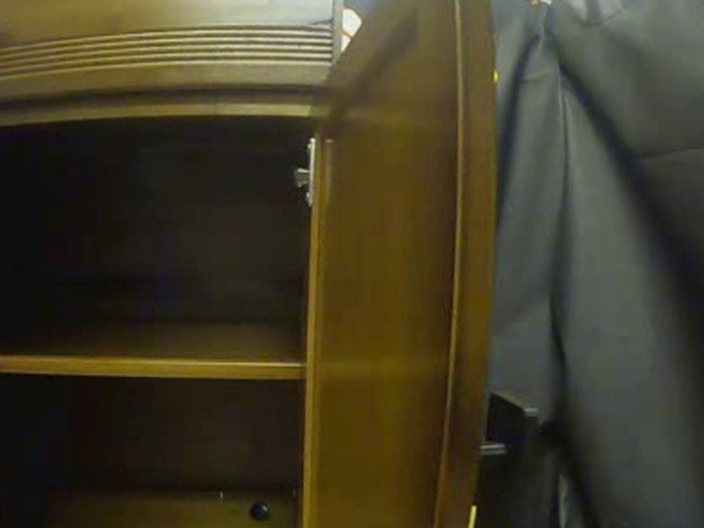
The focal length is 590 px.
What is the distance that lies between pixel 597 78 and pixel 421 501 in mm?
1256

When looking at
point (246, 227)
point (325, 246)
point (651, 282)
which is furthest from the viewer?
point (651, 282)

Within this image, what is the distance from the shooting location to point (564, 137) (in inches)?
51.38

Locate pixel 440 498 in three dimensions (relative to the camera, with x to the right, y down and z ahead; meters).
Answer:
(0.025, 0.071, 0.142)

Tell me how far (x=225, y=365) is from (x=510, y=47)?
1.264 metres

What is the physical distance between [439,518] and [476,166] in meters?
0.106

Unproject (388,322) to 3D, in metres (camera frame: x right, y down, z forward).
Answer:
(0.013, 0.024, 0.206)

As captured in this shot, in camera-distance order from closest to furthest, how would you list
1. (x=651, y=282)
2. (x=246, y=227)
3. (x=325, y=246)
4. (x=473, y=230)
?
(x=473, y=230) → (x=325, y=246) → (x=246, y=227) → (x=651, y=282)

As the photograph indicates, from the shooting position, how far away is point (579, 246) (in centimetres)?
120.1

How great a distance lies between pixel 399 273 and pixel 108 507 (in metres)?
0.697

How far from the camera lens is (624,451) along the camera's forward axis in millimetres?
1017

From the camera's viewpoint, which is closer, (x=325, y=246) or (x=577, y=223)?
(x=325, y=246)

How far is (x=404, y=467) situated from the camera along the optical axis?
174 millimetres

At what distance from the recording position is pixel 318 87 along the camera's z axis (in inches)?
16.19

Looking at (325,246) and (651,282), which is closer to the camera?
(325,246)

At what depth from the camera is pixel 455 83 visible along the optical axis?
0.142 m

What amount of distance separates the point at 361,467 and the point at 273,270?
0.524 metres

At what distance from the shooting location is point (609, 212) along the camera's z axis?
1.158m

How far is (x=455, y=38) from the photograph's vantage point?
0.142 meters

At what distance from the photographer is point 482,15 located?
13.9cm

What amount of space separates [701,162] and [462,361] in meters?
0.971

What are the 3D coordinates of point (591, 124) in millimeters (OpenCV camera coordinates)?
(539, -374, 1200)
